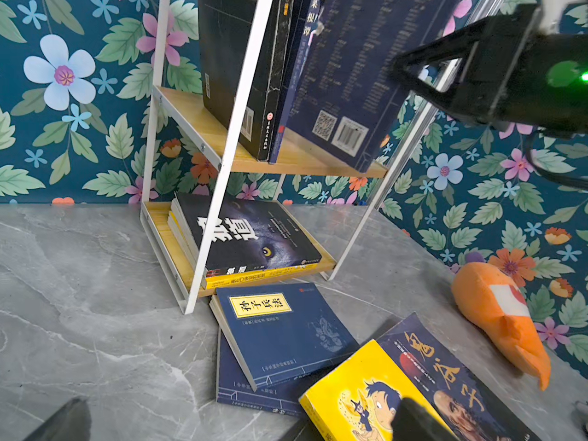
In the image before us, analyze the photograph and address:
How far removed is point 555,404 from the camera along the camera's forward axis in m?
0.563

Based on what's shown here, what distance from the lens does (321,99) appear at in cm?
37.1

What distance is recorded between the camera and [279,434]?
313 mm

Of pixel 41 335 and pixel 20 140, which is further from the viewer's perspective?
pixel 20 140

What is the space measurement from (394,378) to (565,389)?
1.381 ft

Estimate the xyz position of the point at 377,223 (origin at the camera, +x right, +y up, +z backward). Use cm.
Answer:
(21.8, -1.2, -89.5)

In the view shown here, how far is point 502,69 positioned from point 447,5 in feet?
0.282

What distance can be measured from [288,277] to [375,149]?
0.235 m

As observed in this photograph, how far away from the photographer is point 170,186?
1.918 feet

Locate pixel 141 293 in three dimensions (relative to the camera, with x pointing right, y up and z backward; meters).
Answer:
(-0.203, -0.091, -0.377)

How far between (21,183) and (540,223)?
101.8cm

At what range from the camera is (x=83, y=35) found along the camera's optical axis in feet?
1.281

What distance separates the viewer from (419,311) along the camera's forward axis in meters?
0.623

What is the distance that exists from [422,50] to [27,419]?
45.5cm

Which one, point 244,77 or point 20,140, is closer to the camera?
point 244,77

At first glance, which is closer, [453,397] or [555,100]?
[555,100]

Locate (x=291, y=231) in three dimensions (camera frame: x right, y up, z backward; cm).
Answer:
(-1.0, -1.9, -53.3)

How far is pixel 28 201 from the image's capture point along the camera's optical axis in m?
0.437

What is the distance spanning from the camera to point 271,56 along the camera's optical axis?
0.859ft

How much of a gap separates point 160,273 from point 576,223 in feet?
2.710

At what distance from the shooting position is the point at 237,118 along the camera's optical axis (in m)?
0.265

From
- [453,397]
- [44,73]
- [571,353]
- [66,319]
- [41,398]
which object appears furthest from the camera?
[571,353]

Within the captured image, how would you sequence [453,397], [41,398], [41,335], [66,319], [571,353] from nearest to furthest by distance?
[41,398] → [41,335] → [66,319] → [453,397] → [571,353]
